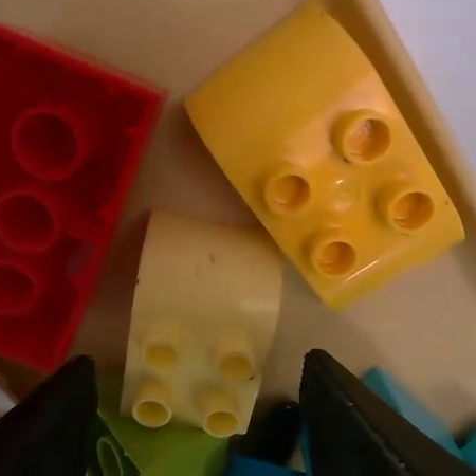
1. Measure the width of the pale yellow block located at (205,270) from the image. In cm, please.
3.2 centimetres
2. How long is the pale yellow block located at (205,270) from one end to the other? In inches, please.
2.0 inches
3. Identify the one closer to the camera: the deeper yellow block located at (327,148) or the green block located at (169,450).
The deeper yellow block
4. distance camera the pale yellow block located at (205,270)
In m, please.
0.091 metres
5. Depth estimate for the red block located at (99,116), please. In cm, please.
7.7 centimetres
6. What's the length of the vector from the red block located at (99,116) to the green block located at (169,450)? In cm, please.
8.0 centimetres
